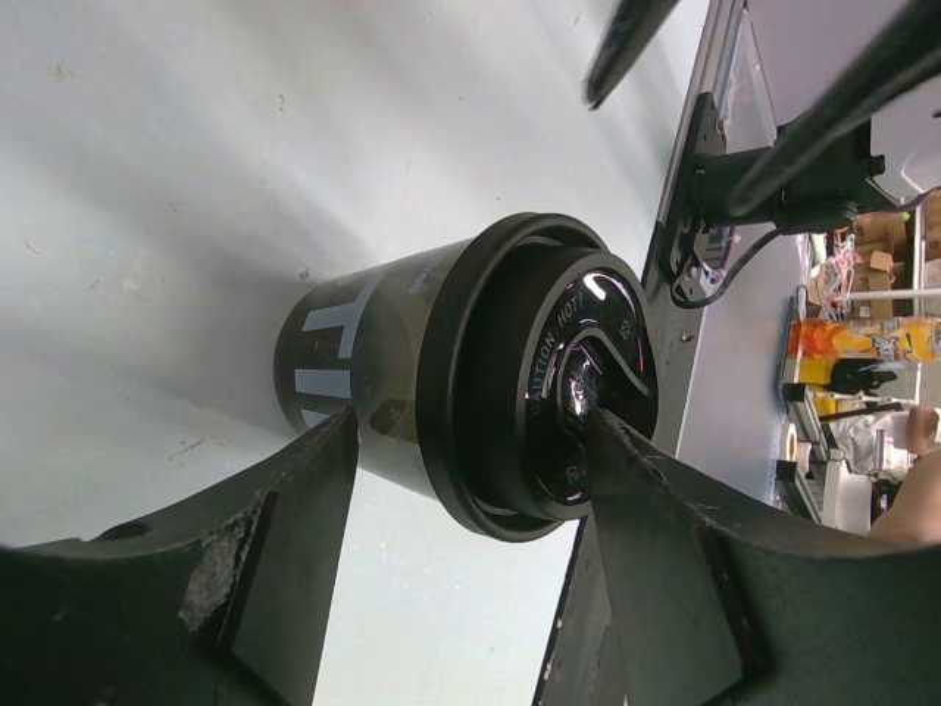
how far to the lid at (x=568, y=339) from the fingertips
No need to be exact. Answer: From the end effector fingertips to the lid at (x=568, y=339) it is 3 cm.
